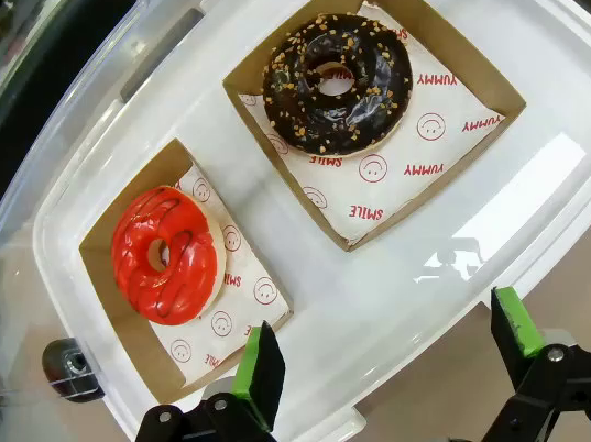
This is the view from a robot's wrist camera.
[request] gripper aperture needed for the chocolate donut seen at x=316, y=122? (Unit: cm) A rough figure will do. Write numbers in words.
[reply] nine centimetres
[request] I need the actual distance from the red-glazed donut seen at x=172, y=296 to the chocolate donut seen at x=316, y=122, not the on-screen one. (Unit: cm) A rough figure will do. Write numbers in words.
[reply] fifteen centimetres
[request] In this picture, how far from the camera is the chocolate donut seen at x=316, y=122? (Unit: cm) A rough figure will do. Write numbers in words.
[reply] twenty-three centimetres
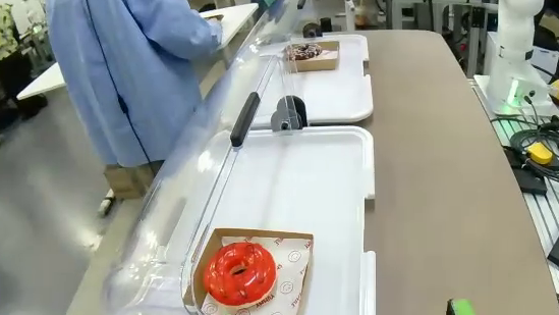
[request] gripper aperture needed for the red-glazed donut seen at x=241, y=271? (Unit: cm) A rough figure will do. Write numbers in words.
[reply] nine centimetres
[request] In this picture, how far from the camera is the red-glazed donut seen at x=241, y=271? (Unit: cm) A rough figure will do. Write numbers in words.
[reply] forty-five centimetres
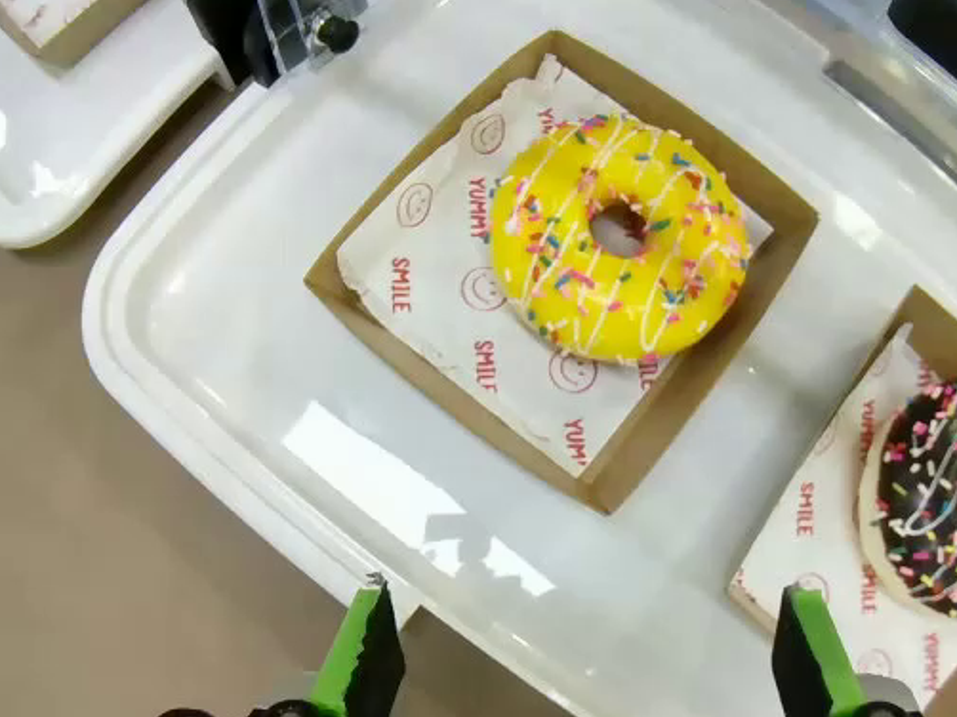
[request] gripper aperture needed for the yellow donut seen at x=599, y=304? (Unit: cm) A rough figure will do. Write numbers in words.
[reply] nine centimetres
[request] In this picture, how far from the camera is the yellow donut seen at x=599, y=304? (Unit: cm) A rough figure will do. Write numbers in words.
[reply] twenty-three centimetres
